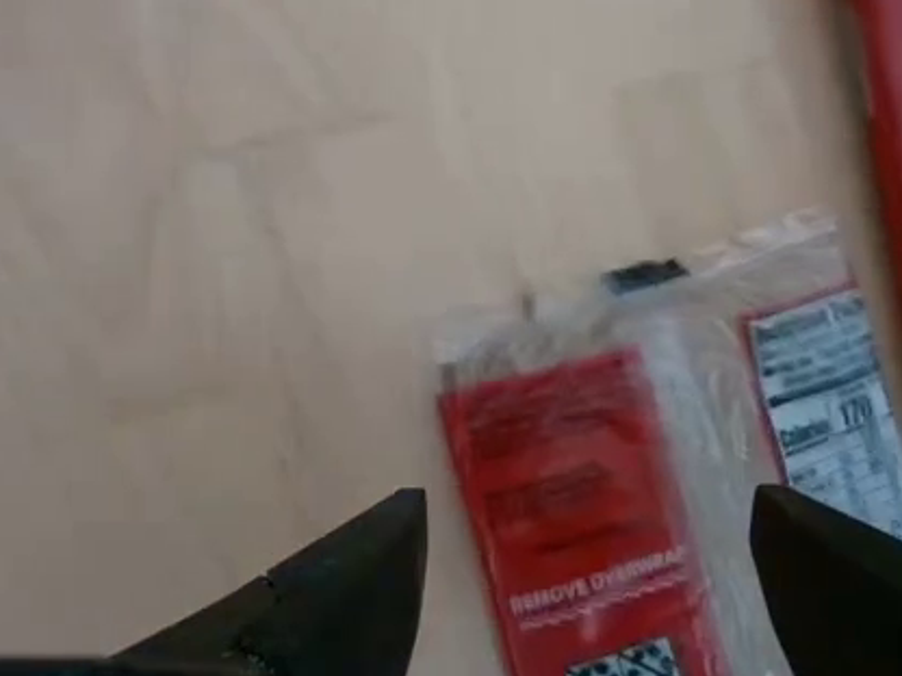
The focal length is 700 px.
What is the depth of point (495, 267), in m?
0.142
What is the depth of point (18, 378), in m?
0.117
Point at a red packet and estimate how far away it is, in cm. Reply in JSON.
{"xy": [571, 497], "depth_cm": 13.6}
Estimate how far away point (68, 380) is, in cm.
11.9
